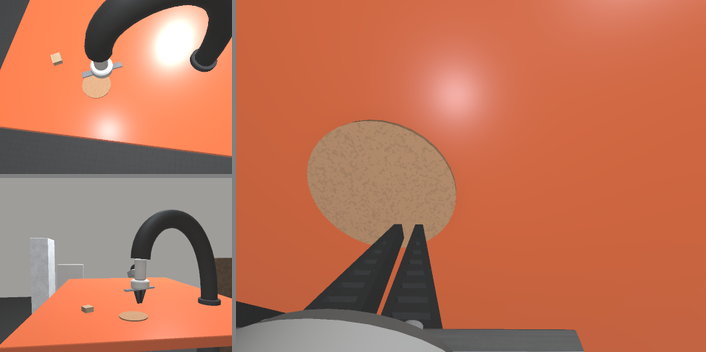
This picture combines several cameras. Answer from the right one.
Query: How far does the camera sit from the coaster at [381, 180]? Measure in centimeters.
Result: 13.6 centimetres
Query: How far does the surface at [328, 109] lie from the point of view of this shot? Measure in centimeters.
Result: 12.0 centimetres
Query: Let me know the depth of the surface at [479, 259]. Measure in centimeters.
Result: 17.4 centimetres
Query: Compute the norm of the vector from the surface at [661, 17] to the coaster at [381, 180]. Measure in centimeters.
Result: 17.8 centimetres
Query: I need to know: is the surface at [661, 17] over 6 centimetres from the camera?
Result: yes
Query: How far is the surface at [328, 130] from where the picture was taken? Measure in centimeters.
Result: 12.5 centimetres
